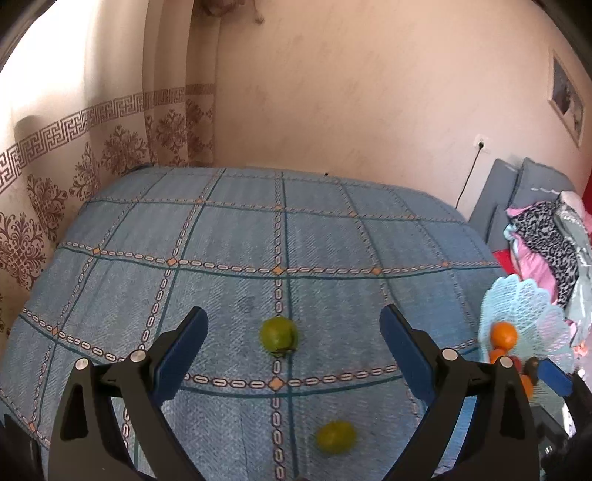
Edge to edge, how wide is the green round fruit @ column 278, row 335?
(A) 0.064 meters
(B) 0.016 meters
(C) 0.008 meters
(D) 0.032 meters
(D) 0.032 meters
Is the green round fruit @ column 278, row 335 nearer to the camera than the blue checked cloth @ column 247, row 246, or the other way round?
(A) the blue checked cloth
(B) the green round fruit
(B) the green round fruit
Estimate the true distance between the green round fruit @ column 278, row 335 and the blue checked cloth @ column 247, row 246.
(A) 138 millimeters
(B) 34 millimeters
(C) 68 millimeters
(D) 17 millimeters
(A) 138 millimeters
